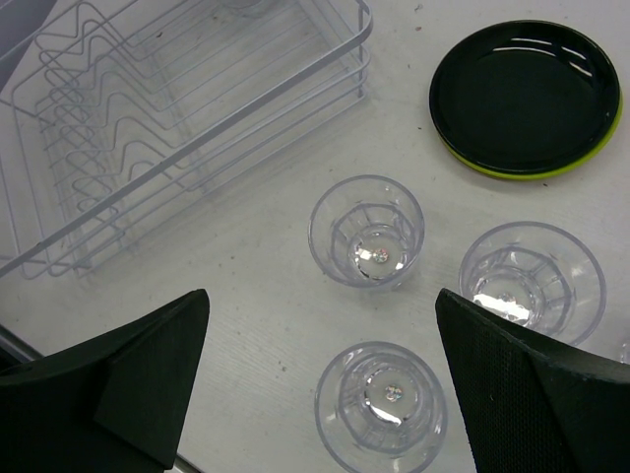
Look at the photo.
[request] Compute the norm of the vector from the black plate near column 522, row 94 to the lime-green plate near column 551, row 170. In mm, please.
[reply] ~79 millimetres
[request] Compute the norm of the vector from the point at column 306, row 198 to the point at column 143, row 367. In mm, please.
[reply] ~304 millimetres
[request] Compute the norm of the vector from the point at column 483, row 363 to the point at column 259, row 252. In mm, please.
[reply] ~302 millimetres
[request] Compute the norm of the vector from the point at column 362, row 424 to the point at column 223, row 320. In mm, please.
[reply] ~160 millimetres
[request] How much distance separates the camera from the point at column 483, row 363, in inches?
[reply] Maybe 4.2 inches.
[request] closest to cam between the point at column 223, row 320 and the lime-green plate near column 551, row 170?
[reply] The nearer one is the lime-green plate near column 551, row 170.
